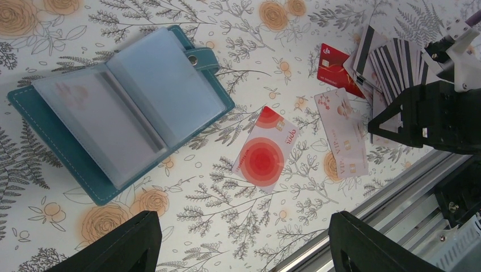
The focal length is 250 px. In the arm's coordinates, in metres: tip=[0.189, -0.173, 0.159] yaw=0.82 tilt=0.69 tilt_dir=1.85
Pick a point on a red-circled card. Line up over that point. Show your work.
Red-circled card: pixel (333, 75)
Spot straight below the gripper: (184, 192)
Offset right in the picture ≈ 0.193 m
Offset up in the picture ≈ 0.145 m
Picture right, in the arm's axes = (cos(yaw), sin(yaw)) = (cos(0.82), sin(0.82)) = (0.682, 0.731)
Picture up, in the arm's axes = (-sin(yaw), cos(yaw)) = (-0.731, 0.682)
Move = offset right * picture right + offset up * picture up = 0.193 * (0.682, 0.731) + 0.145 * (-0.731, 0.682) = (0.026, 0.240) m
New position = tip + move = (0.189, -0.173) + (0.026, 0.240) = (0.215, 0.067) m
Length of the move = sqrt(0.026^2 + 0.240^2) = 0.241 m
Already lined up (within 0.02 m)? 0.241 >= 0.02, so no
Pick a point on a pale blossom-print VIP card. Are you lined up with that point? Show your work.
Pale blossom-print VIP card: pixel (341, 119)
Spot straight below the gripper: (184, 192)
Offset right in the picture ≈ 0.202 m
Offset up in the picture ≈ 0.086 m
Picture right, in the arm's axes = (cos(yaw), sin(yaw)) = (cos(0.82), sin(0.82)) = (0.682, 0.731)
Picture up, in the arm's axes = (-sin(yaw), cos(yaw)) = (-0.731, 0.682)
Move = offset right * picture right + offset up * picture up = 0.202 * (0.682, 0.731) + 0.086 * (-0.731, 0.682) = (0.075, 0.206) m
New position = tip + move = (0.189, -0.173) + (0.075, 0.206) = (0.264, 0.033) m
Length of the move = sqrt(0.075^2 + 0.206^2) = 0.219 m
Lined up (within 0.02 m)? 0.219 >= 0.02, so no
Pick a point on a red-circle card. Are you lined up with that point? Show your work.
Red-circle card: pixel (266, 149)
Spot straight below the gripper: (184, 192)
Offset right in the picture ≈ 0.091 m
Offset up in the picture ≈ 0.044 m
Picture right, in the arm's axes = (cos(yaw), sin(yaw)) = (cos(0.82), sin(0.82)) = (0.682, 0.731)
Picture up, in the arm's axes = (-sin(yaw), cos(yaw)) = (-0.731, 0.682)
Move = offset right * picture right + offset up * picture up = 0.091 * (0.682, 0.731) + 0.044 * (-0.731, 0.682) = (0.030, 0.097) m
New position = tip + move = (0.189, -0.173) + (0.030, 0.097) = (0.219, -0.076) m
Length of the move = sqrt(0.030^2 + 0.097^2) = 0.102 m
Lined up (within 0.02 m)? 0.102 >= 0.02, so no
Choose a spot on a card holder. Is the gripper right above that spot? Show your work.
Card holder: pixel (66, 128)
Spot straight below the gripper: (184, 192)
Offset right in the picture ≈ -0.092 m
Offset up in the picture ≈ 0.052 m
Picture right, in the arm's axes = (cos(yaw), sin(yaw)) = (cos(0.82), sin(0.82)) = (0.682, 0.731)
Picture up, in the arm's axes = (-sin(yaw), cos(yaw)) = (-0.731, 0.682)
Move = offset right * picture right + offset up * picture up = -0.092 * (0.682, 0.731) + 0.052 * (-0.731, 0.682) = (-0.101, -0.032) m
New position = tip + move = (0.189, -0.173) + (-0.101, -0.032) = (0.088, -0.205) m
Length of the move = sqrt((-0.101)^2 + (-0.032)^2) = 0.106 m
Lined up (within 0.02 m)? 0.106 >= 0.02, so no
